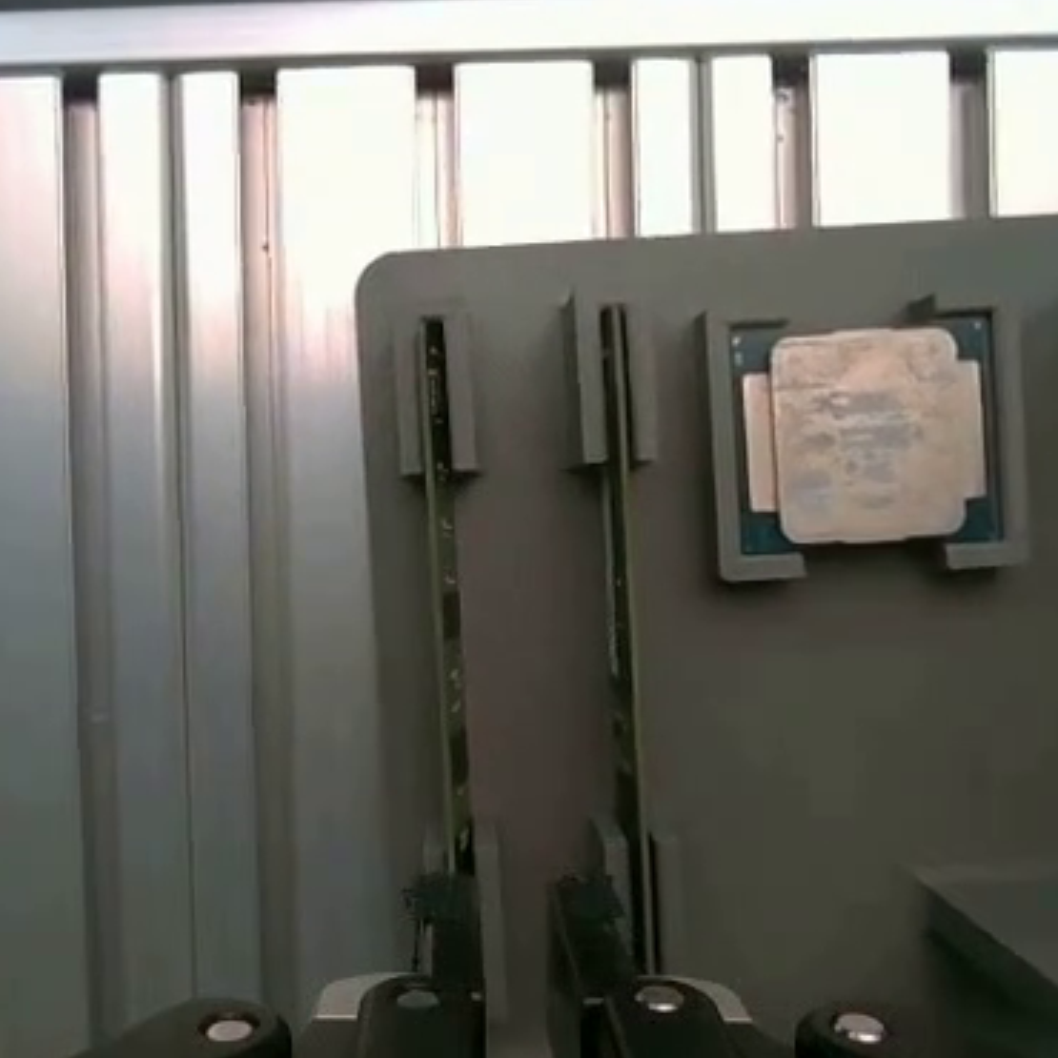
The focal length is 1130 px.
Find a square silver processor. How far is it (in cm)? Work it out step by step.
Location: (879, 407)
Edges: (860, 333), (870, 541)
Size in pixels = √((870 − 860)² + (541 − 333)²) = 208 px
True size ≈ 4.3 cm
Distance = focal length × true size / size in pixels = 1130 × 4.3 / 208 = 23.4 cm
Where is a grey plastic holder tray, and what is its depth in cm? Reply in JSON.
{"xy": [864, 722], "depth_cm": 24.5}
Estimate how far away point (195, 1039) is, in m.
0.10
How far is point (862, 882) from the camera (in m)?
0.24
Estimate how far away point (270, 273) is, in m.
0.26
